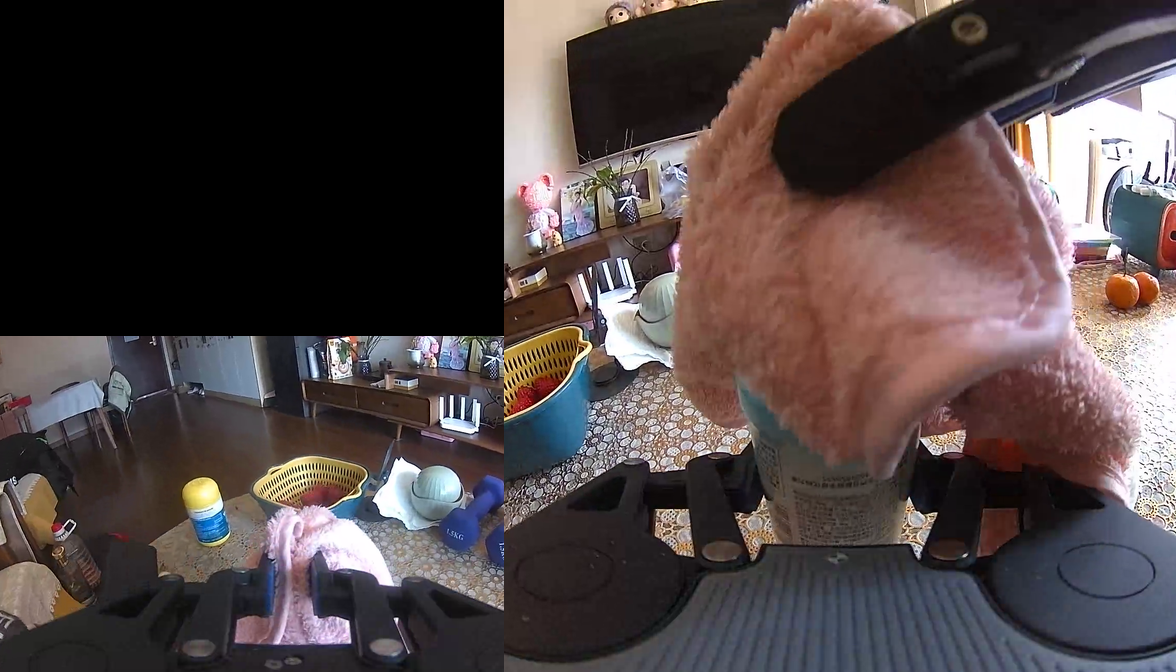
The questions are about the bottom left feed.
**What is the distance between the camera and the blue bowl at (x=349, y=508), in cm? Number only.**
50.3

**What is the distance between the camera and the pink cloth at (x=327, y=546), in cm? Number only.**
12.8

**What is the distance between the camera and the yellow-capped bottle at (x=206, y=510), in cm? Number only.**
49.0

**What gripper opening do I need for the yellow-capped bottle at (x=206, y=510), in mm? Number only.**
58

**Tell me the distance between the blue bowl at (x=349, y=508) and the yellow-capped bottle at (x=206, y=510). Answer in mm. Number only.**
227

